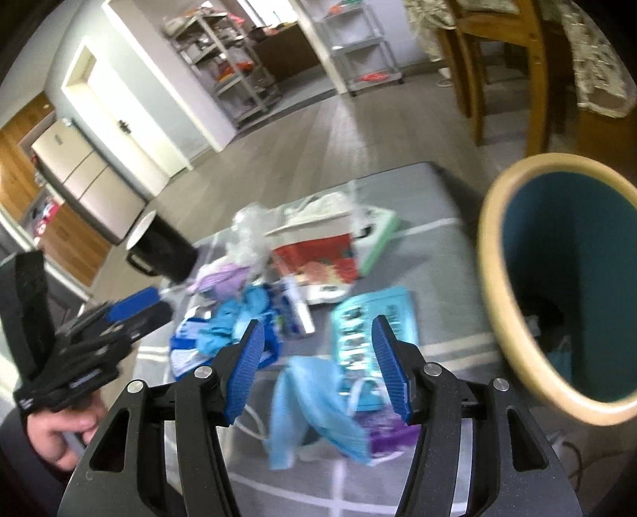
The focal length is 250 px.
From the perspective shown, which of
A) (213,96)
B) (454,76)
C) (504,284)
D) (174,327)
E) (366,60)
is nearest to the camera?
(504,284)

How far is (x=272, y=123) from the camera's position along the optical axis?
5.166ft

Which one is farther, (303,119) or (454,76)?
(303,119)

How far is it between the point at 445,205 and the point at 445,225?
28 millimetres

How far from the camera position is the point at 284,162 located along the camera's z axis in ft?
3.369

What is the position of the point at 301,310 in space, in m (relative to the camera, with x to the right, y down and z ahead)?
(-0.016, 0.043, 0.215)

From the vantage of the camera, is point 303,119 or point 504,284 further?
point 303,119

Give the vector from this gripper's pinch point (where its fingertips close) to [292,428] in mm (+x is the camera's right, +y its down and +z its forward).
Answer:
(-21, 86, 21)

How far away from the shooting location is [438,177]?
257 mm

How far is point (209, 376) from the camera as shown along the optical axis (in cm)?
7.0

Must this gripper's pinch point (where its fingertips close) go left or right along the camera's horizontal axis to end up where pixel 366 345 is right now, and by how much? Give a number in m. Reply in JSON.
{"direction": "right", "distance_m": 0.035}

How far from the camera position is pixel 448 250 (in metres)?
0.197

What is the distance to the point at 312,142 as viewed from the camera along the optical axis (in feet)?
3.359

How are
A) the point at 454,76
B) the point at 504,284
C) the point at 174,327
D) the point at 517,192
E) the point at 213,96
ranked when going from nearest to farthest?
the point at 504,284, the point at 517,192, the point at 174,327, the point at 454,76, the point at 213,96

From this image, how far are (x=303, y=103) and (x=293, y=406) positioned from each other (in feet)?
6.329

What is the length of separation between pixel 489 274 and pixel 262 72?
280.5 centimetres

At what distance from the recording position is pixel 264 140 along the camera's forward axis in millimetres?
1403

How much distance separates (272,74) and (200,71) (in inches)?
54.80

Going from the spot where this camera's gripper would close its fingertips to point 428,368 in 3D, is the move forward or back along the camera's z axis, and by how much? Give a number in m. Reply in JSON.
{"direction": "back", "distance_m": 0.055}

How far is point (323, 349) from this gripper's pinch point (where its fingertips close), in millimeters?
83

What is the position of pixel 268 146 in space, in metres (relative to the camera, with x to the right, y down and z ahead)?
(-0.296, -0.673, 1.284)

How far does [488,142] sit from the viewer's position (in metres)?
0.555

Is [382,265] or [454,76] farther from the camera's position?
[454,76]

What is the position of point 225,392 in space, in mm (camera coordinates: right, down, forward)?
(-31, 43, 68)

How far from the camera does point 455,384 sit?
6.5 cm

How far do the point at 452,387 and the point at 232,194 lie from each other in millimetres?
1186
